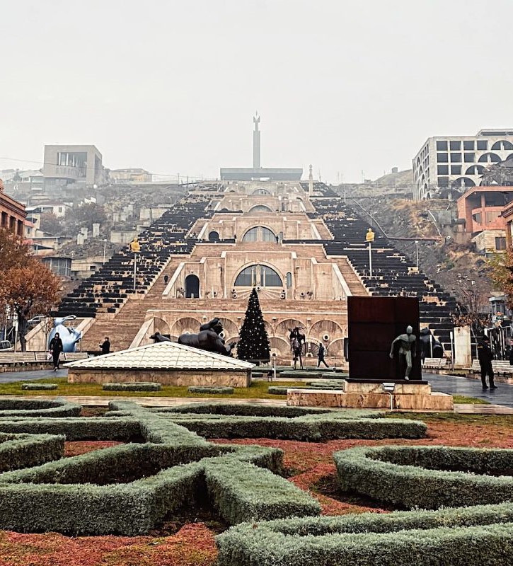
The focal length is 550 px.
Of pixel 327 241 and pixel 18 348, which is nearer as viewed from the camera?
pixel 18 348

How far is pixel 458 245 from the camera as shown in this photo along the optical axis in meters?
70.2

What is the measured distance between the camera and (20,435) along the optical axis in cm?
640

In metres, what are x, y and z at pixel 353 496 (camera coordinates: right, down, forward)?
(0.91, 1.99, 5.14)

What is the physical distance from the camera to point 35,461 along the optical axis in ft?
19.3

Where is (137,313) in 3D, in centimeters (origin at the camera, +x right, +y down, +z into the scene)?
(-761, 197, 3522)

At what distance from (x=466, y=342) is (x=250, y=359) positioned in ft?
42.5

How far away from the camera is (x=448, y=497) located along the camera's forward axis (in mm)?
4543

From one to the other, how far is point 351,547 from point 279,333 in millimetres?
31790

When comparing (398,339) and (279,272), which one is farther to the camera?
(279,272)

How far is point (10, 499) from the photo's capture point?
3.99m

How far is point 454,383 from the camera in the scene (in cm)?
1952

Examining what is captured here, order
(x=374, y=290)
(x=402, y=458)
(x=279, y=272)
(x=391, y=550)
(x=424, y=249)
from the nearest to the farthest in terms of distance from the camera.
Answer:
1. (x=391, y=550)
2. (x=402, y=458)
3. (x=374, y=290)
4. (x=279, y=272)
5. (x=424, y=249)

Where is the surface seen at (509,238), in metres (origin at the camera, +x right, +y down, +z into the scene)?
(20.32, -3.60, 44.16)

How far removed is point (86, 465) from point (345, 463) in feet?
7.89

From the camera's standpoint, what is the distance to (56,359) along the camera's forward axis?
22.0 meters

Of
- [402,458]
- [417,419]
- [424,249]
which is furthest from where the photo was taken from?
[424,249]

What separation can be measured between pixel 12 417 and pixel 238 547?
637 cm

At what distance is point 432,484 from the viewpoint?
15.0ft

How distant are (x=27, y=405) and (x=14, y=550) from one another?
22.8 ft

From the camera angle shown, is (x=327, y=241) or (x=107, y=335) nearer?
(x=107, y=335)

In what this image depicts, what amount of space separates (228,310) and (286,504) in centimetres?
3104

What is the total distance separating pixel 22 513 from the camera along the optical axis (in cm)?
396
